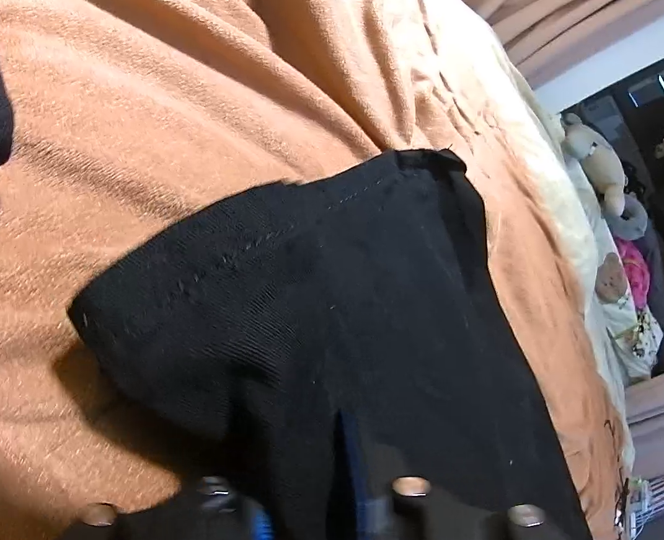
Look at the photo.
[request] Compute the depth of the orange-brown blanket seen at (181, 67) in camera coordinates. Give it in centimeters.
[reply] approx. 14.3 centimeters
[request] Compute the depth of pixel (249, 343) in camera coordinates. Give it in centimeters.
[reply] approx. 9.7 centimeters
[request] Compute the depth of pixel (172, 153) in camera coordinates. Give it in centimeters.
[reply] approx. 12.1 centimeters
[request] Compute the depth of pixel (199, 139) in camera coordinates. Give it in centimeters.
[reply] approx. 13.4 centimeters
